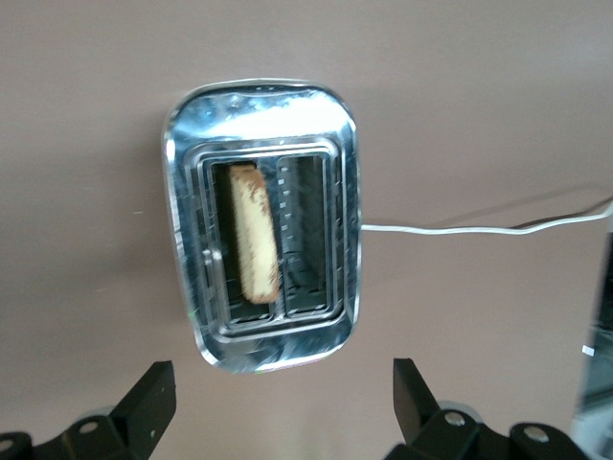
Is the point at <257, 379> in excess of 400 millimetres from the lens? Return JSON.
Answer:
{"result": true}
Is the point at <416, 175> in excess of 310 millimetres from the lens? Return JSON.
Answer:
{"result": true}
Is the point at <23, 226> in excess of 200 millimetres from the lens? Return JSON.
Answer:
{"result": true}
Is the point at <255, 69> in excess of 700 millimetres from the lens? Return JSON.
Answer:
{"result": false}
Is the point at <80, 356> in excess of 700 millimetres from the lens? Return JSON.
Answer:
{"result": false}
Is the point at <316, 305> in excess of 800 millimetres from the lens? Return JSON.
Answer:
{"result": false}
